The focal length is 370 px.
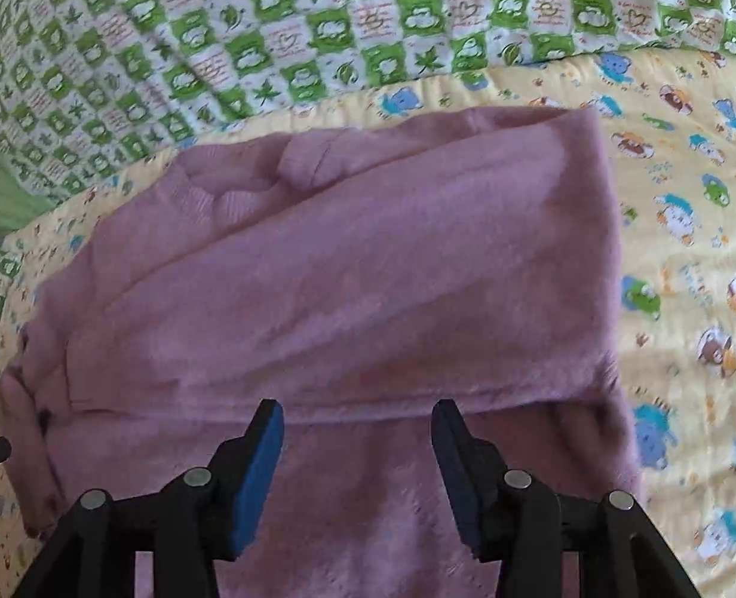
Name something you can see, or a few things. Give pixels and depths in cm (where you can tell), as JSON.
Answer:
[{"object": "quilt", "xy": [717, 254]}, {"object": "green-and-white checked bedspread", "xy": [300, 15], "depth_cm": 24.0}]

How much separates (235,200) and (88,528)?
0.250 metres

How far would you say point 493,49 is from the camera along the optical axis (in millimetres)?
253

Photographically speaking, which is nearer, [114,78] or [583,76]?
[583,76]

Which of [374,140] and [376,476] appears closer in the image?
[376,476]

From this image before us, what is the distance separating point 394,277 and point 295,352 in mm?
70

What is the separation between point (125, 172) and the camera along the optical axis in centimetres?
36.0

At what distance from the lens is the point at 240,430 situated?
0.650 feet

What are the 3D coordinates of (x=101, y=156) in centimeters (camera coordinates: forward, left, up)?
(36.3, 34.6, 19.2)

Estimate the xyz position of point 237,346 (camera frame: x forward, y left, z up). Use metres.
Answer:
(0.218, 0.081, -0.029)

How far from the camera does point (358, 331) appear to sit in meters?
0.196

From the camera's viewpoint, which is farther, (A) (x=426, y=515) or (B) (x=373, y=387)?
(B) (x=373, y=387)

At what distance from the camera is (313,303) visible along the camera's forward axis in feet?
0.695

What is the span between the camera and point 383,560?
0.135m

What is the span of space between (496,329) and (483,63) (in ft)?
0.808

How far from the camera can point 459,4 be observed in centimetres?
22.1

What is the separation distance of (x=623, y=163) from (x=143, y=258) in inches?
14.77

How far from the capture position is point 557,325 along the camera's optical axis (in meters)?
0.149
